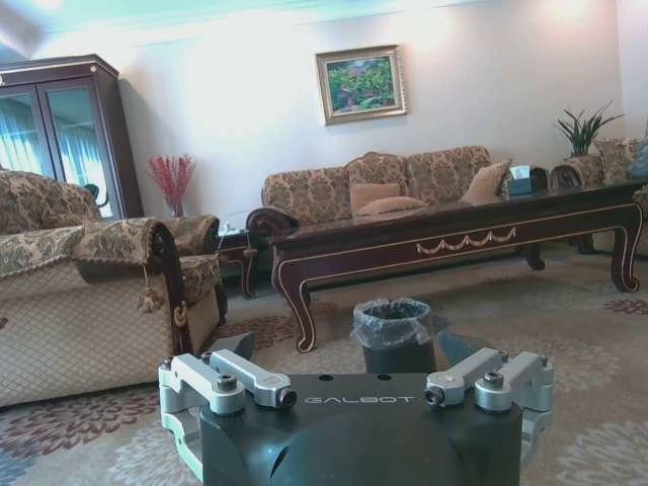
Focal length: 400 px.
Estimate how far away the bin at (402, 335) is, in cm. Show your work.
Actual size ~ 23.4 cm
Edge pixels: (352, 334), (431, 336)
Size in the image = sqrt((431 - 352)**2 + (336 - 334)**2) = 79 px
Distance from the camera = focal length * actual size / size in the image = 400 * 23.4 / 79 = 118.5 cm
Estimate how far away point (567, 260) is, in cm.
265.3
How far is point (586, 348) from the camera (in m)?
1.336
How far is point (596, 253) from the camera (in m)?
2.706
